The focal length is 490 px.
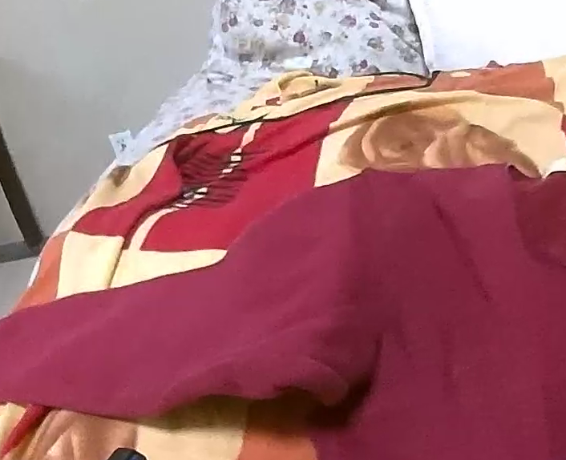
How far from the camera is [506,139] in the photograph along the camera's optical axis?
43.8cm

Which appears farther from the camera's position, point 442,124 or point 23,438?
point 442,124

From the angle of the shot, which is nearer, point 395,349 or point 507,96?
point 395,349

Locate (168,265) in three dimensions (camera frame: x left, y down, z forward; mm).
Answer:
(85, 24, 359)

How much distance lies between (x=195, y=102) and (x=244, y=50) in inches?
6.21

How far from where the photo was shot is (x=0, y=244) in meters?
1.82

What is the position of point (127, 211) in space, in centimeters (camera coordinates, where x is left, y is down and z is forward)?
(13.6, -1.9, 42.2)

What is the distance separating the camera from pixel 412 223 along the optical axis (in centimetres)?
30.3

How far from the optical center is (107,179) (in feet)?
1.69

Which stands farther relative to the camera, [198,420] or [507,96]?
[507,96]

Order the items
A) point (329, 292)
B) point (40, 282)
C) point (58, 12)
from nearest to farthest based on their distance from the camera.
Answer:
1. point (329, 292)
2. point (40, 282)
3. point (58, 12)

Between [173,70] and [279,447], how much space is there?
1.31 meters

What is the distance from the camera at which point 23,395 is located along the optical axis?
11.12 inches

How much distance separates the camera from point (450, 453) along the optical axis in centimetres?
20.8

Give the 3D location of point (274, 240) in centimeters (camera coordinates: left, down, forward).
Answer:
(0.5, 0.6, 28.5)

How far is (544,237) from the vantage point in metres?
0.28

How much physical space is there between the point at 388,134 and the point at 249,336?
0.908 feet

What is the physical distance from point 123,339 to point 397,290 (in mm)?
169

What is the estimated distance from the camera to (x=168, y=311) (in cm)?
29.8

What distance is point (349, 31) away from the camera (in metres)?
0.89

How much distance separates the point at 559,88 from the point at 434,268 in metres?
0.41

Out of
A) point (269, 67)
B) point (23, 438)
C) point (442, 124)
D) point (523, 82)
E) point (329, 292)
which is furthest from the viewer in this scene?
point (269, 67)

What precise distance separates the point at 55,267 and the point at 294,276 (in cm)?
24.4
